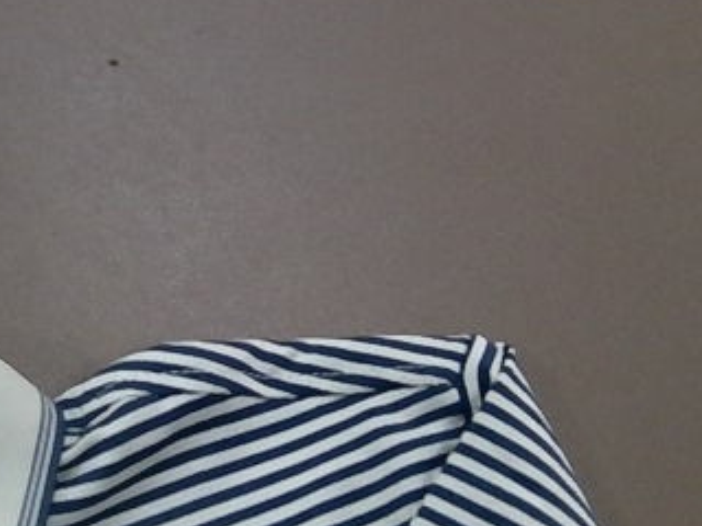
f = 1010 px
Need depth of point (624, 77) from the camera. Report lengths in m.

I'd estimate 0.345 meters.

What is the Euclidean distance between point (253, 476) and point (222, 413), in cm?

Around 1.8 centimeters, point to point.

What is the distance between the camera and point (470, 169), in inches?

Roughly 12.5 inches from the viewpoint.

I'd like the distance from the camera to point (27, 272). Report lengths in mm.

About 275 millimeters.

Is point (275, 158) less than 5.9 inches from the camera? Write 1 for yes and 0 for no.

0

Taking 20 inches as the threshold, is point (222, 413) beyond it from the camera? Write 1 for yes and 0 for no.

0

